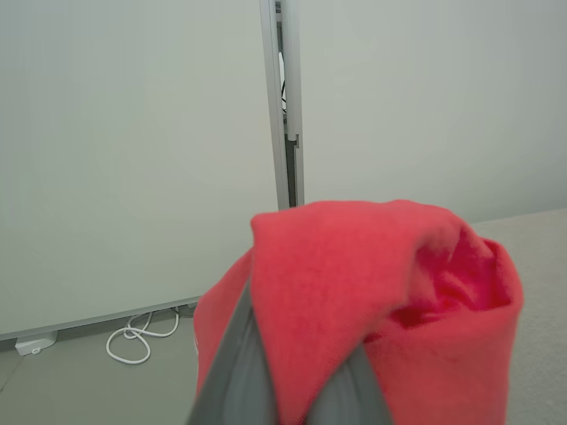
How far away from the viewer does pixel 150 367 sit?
0.723 meters

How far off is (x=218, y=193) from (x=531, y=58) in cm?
87.1

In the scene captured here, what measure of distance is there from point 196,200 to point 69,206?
26.9 centimetres

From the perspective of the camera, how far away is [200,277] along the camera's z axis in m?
0.797

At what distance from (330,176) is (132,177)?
1.515ft

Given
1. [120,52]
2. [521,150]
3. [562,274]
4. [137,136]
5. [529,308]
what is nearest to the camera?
[529,308]

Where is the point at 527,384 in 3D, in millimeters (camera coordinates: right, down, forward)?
(230, 163, 252)

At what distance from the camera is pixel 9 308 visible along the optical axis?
718 millimetres

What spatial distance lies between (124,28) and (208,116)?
210 millimetres

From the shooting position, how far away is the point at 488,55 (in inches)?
26.31

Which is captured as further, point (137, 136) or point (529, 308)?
point (137, 136)

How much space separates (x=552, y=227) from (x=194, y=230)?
745mm

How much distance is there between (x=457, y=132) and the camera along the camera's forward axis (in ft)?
2.457

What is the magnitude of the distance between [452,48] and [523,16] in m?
0.203

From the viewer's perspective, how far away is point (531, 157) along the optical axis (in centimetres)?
83.9

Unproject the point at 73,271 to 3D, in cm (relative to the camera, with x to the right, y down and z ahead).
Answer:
(-51.4, 14.4, 70.9)

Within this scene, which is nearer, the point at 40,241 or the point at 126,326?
the point at 40,241

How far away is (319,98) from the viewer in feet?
2.106

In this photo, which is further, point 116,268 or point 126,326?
point 126,326

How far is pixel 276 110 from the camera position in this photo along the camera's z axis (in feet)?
2.107

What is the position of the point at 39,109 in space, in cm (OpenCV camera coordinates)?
(-46.7, -19.8, 54.8)

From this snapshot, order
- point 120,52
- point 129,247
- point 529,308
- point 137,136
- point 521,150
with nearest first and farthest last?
1. point 529,308
2. point 120,52
3. point 137,136
4. point 129,247
5. point 521,150

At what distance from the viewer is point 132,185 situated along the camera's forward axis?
0.649 meters
